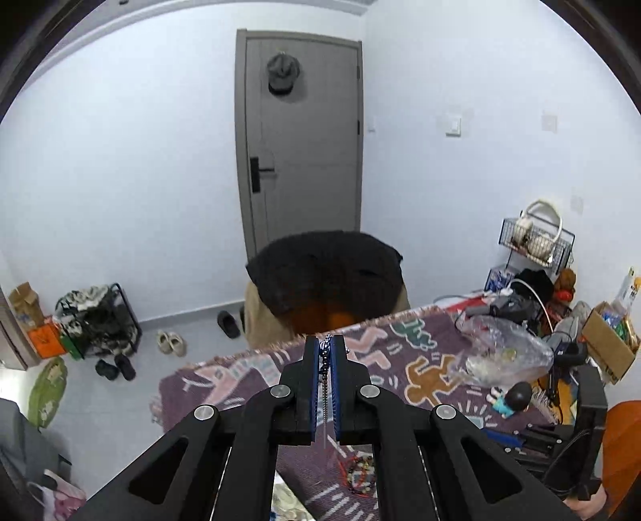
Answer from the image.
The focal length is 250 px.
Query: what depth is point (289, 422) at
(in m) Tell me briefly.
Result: Point (289, 422) has a depth from the camera of 0.071 m.
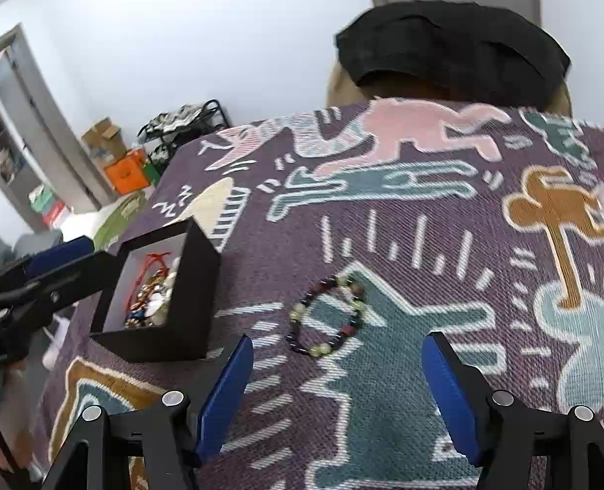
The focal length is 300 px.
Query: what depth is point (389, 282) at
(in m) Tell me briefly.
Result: Point (389, 282) has a depth from the camera of 0.235 m.
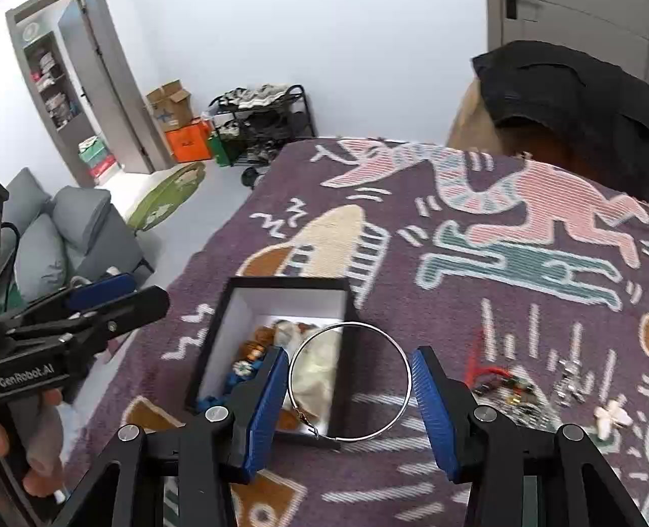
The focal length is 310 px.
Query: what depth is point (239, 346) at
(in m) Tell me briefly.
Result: Point (239, 346) has a depth from the camera of 0.252 m.
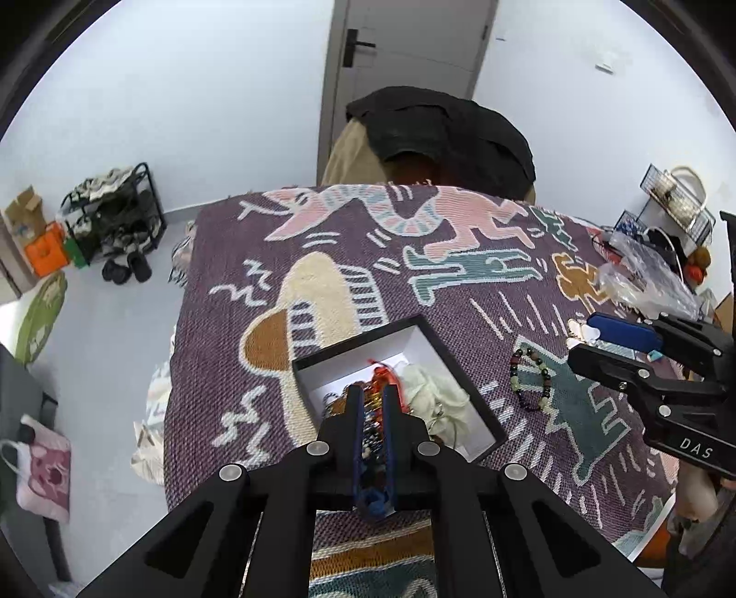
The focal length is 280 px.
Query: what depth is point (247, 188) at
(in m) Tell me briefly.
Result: Point (247, 188) has a depth from the camera of 1.468 m.
